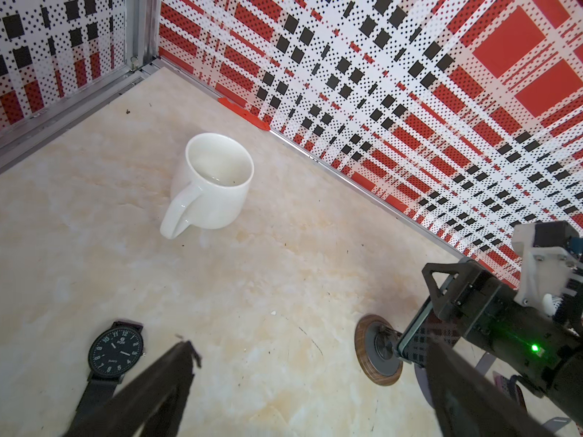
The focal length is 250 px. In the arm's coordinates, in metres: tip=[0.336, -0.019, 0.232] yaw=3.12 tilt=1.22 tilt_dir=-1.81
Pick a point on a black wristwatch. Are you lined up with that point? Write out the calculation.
Black wristwatch: at (115, 350)
Spot straight below the gripper: (193, 401)
Error right in the image: about -0.079 m
Error up in the image: about 0.032 m
Image right, in the arm's axes = (cos(yaw), sin(yaw)) = (cos(3.12), sin(3.12)) = (-1.000, 0.022)
Image up, in the arm's axes = (-sin(yaw), cos(yaw)) = (-0.022, -1.000)
Move = error right * image right + error up * image up = -0.079 * (-1.000, 0.022) + 0.032 * (-0.022, -1.000) = (0.078, -0.034) m
New position = tip + move = (0.336, -0.019) + (0.078, -0.034) = (0.414, -0.053) m
Distance to move = sqrt(0.078^2 + (-0.034)^2) = 0.085 m
Lined up (within 0.02 m)? 0.085 >= 0.02, so no
